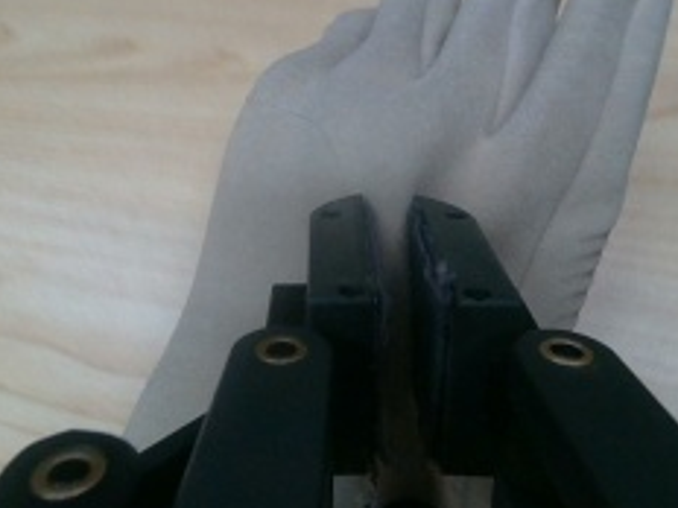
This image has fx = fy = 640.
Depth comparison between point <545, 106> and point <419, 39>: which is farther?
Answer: Point <419, 39> is farther.
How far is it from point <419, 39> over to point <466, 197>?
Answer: Somewhere around 57 millimetres.
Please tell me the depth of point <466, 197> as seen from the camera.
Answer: Close to 126 millimetres.
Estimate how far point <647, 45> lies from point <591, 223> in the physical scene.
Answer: The distance is about 52 millimetres.
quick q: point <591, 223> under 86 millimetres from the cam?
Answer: no
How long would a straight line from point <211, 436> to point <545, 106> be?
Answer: roughly 105 millimetres
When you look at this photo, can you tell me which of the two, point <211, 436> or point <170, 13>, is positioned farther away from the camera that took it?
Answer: Point <170, 13> lies farther out.
